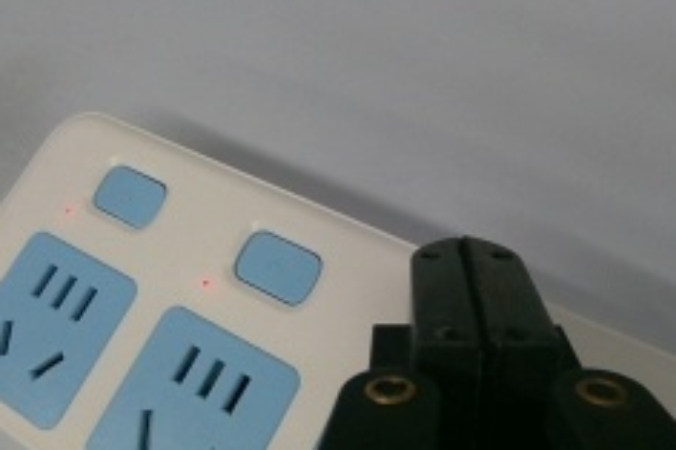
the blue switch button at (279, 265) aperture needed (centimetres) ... 1
